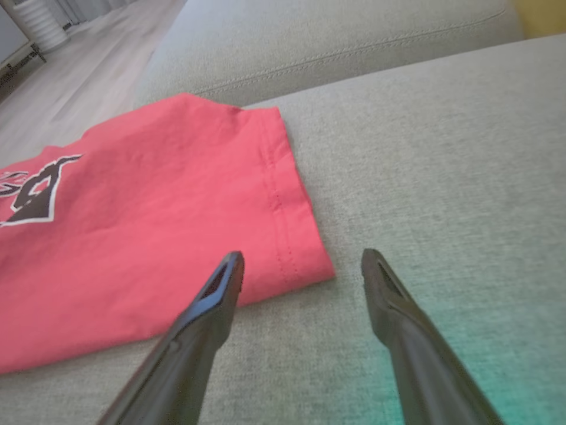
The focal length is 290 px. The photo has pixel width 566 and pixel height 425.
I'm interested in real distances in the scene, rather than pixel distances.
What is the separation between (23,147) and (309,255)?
1.744 metres

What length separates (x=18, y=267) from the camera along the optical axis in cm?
15.9

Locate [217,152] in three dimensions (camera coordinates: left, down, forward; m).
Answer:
(0.042, -0.038, 0.192)

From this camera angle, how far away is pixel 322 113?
209 mm

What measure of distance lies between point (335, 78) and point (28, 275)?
352 mm

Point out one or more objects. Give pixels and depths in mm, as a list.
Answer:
- garment (126, 236): 158 mm

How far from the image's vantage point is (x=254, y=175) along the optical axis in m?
0.164

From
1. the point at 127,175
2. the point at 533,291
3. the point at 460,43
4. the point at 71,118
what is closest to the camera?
the point at 533,291

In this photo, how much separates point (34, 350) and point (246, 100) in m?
0.339

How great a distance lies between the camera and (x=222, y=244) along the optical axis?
0.134m

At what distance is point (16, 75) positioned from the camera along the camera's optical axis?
235.6 centimetres

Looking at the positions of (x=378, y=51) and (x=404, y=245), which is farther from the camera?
(x=378, y=51)

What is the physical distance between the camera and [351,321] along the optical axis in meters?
0.101

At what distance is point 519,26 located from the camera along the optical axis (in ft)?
1.137

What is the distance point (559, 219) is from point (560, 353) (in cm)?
5.4

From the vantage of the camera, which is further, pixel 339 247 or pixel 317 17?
pixel 317 17

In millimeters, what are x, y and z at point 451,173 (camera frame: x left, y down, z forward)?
(-81, -19, 136)

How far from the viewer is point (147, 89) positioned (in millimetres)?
428
